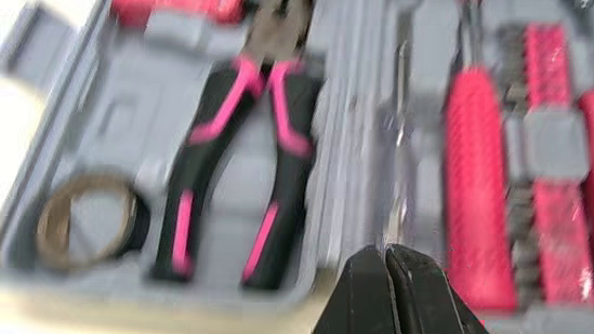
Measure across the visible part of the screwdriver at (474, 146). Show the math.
True size ≈ 2.2 cm
Edges: (446, 149), (503, 144)
Size in pixels = √((503 - 446)² + (149 - 144)²) = 57 px
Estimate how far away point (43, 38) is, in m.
0.187
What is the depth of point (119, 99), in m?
0.191
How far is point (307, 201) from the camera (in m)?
0.157
